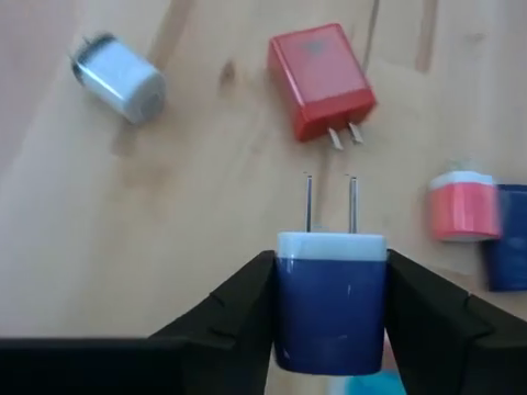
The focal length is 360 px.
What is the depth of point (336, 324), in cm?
8.1
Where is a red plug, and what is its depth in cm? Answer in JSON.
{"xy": [327, 94], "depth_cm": 18.9}
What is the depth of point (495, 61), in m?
0.252
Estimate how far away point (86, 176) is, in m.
0.185
